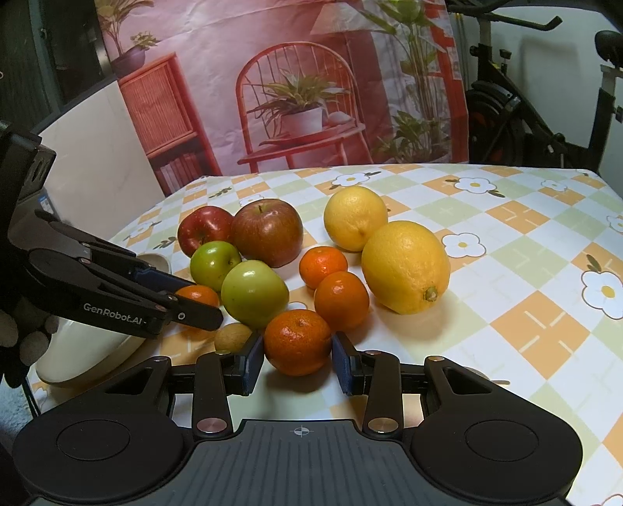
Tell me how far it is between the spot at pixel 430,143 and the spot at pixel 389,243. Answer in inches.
42.8 inches

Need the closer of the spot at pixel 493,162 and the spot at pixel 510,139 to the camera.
the spot at pixel 510,139

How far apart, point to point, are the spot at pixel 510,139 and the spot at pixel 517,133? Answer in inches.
1.9 inches

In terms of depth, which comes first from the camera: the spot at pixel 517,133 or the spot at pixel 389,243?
the spot at pixel 389,243

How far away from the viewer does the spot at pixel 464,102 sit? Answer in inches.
36.0 inches

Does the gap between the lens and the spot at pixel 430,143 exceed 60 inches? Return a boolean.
false

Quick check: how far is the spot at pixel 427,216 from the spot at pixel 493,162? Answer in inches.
44.4 inches

